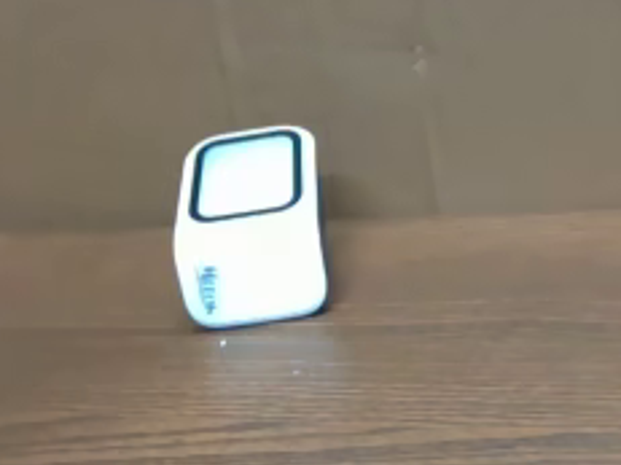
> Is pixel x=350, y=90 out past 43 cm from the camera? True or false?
True
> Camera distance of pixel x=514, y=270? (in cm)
About 54.8 cm
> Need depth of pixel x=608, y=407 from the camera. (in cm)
About 40.3 cm
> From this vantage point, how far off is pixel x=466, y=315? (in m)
About 0.505 m
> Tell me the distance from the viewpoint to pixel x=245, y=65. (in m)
About 0.660 m
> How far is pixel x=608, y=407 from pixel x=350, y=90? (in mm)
About 321 mm
